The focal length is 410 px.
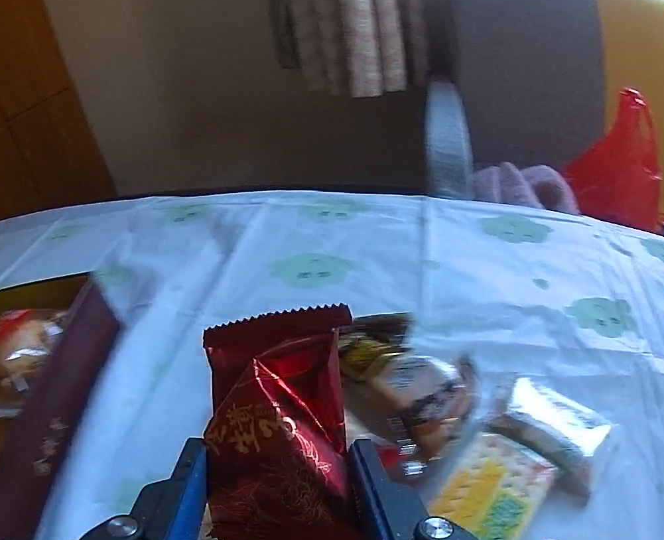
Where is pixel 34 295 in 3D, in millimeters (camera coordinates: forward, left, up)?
(288, 258, -12)

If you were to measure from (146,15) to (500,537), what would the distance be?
65.30 inches

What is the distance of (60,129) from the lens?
4.515 ft

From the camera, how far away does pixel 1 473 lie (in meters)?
0.144

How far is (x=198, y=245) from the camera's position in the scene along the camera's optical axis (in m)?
0.383

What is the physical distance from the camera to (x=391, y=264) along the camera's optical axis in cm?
33.2

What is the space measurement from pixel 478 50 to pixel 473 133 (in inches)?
8.23

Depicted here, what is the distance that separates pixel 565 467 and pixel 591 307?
0.147 m

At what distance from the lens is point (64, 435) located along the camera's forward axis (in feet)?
0.675

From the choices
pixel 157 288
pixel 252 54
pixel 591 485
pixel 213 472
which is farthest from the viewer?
pixel 252 54

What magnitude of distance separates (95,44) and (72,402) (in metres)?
1.659

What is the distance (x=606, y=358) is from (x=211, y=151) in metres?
1.513

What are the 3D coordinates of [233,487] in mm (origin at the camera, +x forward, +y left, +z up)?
(94, 25, -57)

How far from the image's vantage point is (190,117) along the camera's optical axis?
142.4cm

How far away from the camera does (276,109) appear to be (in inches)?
52.21

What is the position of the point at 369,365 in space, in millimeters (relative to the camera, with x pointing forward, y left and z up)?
(220, -21, -52)

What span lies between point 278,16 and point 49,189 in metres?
1.114

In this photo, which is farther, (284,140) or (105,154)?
(105,154)

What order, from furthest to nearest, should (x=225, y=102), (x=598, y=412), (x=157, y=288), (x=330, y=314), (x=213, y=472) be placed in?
1. (x=225, y=102)
2. (x=157, y=288)
3. (x=598, y=412)
4. (x=330, y=314)
5. (x=213, y=472)

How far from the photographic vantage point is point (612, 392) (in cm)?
21.5

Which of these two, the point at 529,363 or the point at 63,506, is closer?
the point at 63,506

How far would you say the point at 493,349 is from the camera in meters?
0.254

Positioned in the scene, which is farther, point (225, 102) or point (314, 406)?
point (225, 102)
